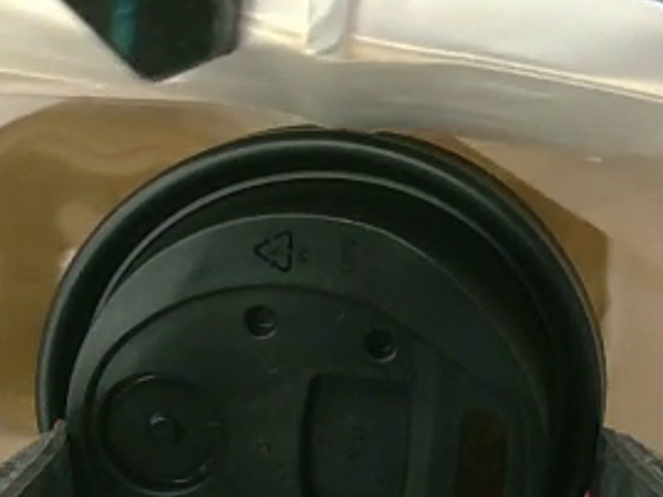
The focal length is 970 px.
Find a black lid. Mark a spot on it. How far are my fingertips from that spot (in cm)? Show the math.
Where the fingertips would meet: pixel (339, 464), depth ≈ 14.9 cm
Black lid: pixel (320, 364), depth ≈ 13.8 cm
Ahead = object depth - fingertip depth = 13.8 - 14.9 = -1.1 cm
Right of the fingertips ≈ -0.3 cm
Down from the fingertips ≈ -1.6 cm
Straight-line distance = √(ahead² + right² + down²) = √((-1.1)² + (-0.3)² + (-1.6)²) = 2.0 cm
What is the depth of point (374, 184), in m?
0.141
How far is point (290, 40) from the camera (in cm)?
10.1
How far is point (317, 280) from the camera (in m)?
0.135
